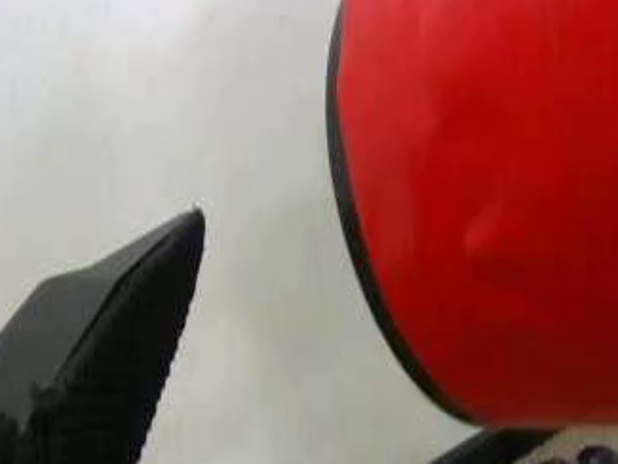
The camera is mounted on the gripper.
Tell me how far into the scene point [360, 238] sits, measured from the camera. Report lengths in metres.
0.235 m

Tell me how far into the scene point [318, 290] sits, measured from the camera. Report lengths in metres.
0.500 m

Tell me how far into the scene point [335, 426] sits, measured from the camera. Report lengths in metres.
0.543 m

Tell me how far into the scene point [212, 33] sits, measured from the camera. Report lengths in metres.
0.417 m

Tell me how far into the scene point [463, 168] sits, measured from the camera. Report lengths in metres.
0.192 m

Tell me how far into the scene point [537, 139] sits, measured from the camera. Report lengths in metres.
0.171 m

